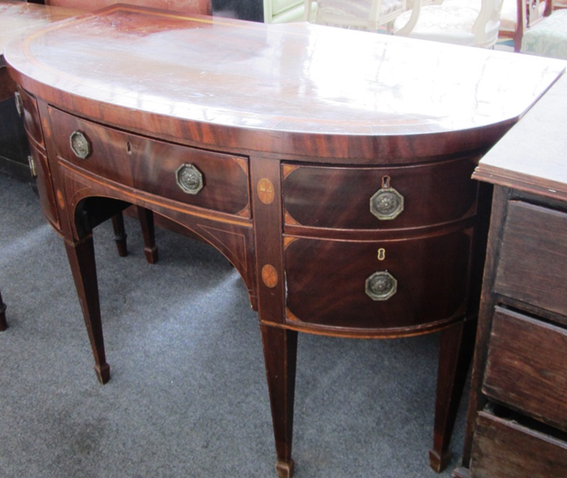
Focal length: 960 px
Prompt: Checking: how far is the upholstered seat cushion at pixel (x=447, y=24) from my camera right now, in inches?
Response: 184.0

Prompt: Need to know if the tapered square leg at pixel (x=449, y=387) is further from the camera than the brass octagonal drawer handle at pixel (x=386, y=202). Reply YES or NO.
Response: YES

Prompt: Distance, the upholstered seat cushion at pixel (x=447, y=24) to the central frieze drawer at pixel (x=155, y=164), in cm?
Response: 299.0

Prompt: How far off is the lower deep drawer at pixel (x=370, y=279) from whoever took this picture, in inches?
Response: 76.5

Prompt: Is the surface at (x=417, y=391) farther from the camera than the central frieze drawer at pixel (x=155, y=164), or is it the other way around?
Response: surface at (x=417, y=391)

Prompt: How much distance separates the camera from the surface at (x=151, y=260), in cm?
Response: 322.1

